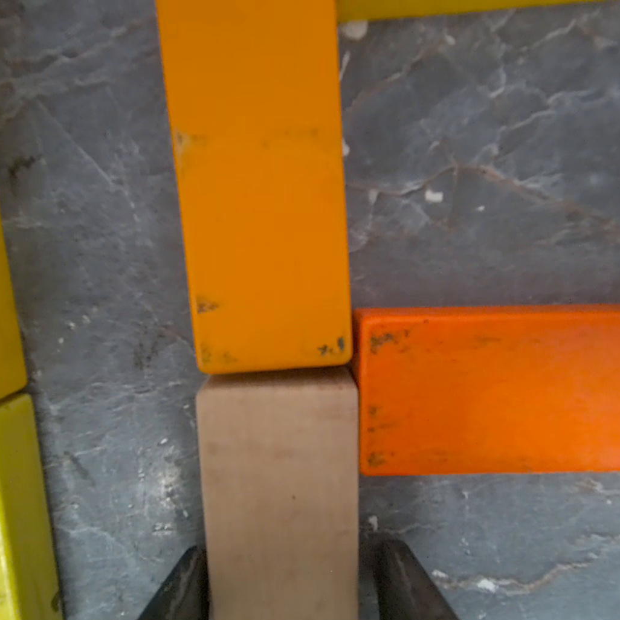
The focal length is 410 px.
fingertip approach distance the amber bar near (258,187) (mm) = 9
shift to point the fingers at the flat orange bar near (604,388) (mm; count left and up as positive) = (-57, 48)
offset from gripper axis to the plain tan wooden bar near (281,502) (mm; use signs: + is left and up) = (2, 29)
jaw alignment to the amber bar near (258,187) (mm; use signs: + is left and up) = (6, 80)
